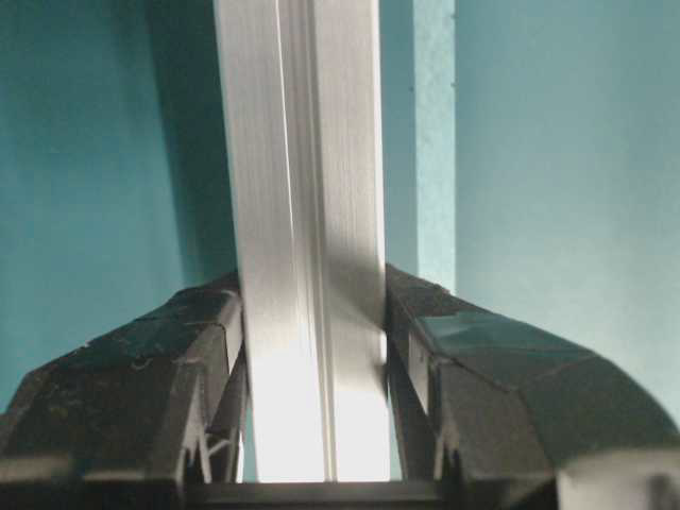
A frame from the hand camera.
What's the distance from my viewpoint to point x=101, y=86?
It's 204 millimeters away.
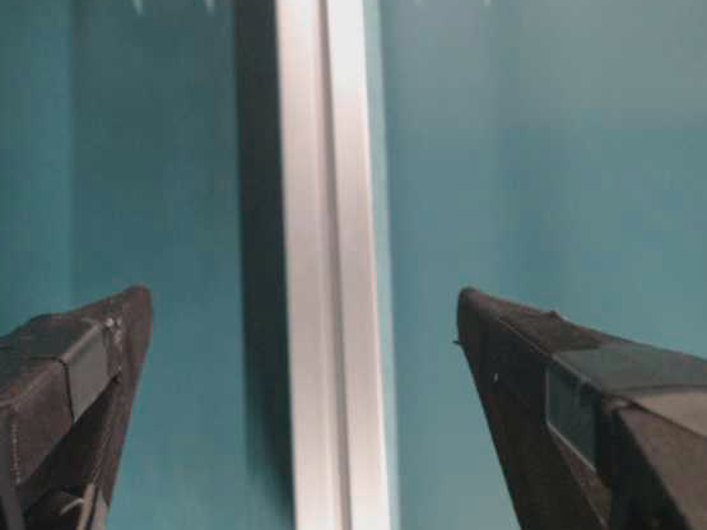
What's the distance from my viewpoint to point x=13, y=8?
It's 350 millimeters away.
